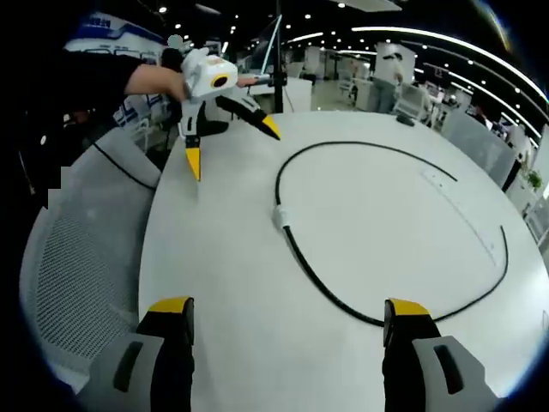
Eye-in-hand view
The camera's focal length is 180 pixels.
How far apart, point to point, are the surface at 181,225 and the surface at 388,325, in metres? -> 0.257 metres
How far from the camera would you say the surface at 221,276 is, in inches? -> 7.2 inches
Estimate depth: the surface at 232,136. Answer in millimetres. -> 431 millimetres
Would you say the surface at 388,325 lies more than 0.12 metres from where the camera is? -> no
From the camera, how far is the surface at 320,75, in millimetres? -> 4288 millimetres
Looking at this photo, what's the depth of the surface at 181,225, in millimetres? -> 229 millimetres
